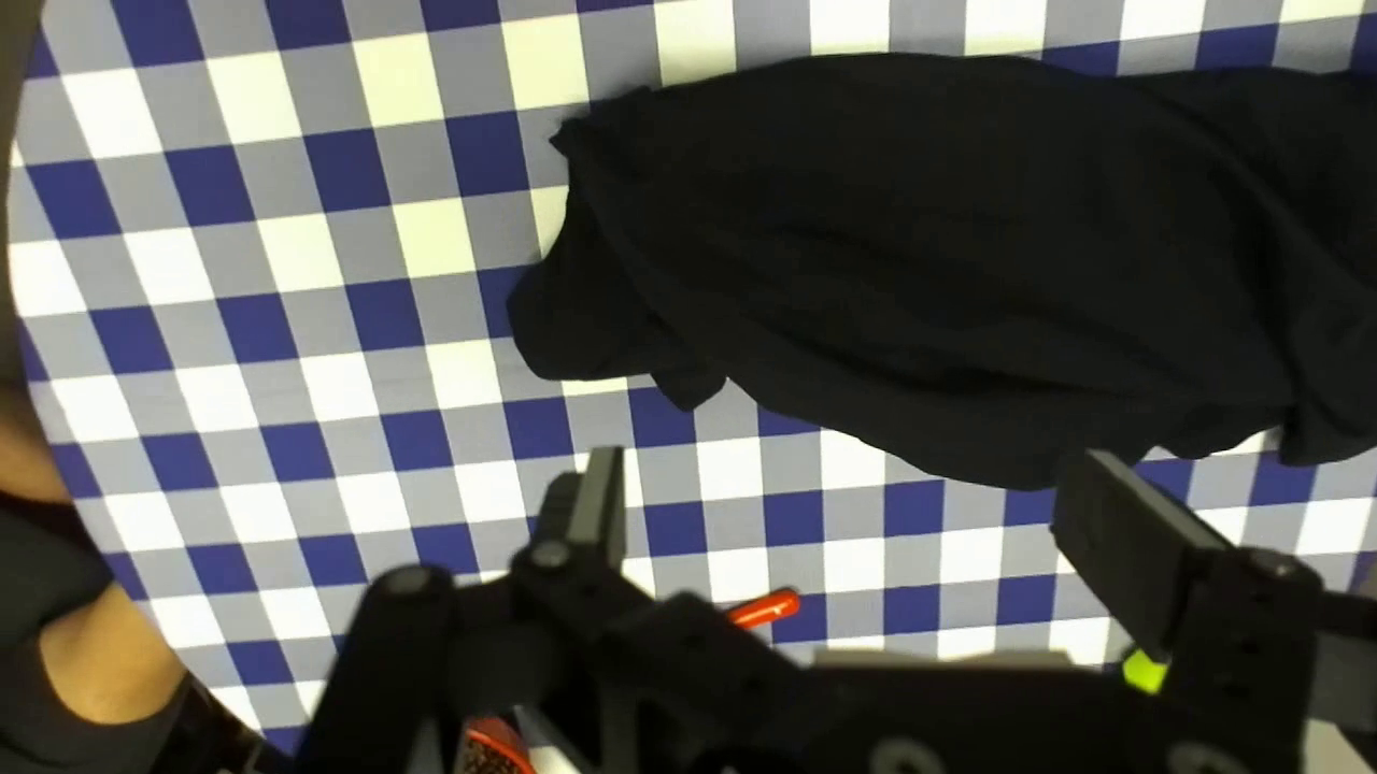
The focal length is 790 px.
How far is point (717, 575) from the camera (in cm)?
55.5
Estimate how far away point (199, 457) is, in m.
0.523
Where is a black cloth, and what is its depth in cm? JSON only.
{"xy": [916, 248], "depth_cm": 42.0}
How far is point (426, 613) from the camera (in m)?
0.101
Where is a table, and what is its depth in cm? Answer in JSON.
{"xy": [258, 323], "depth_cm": 48.3}
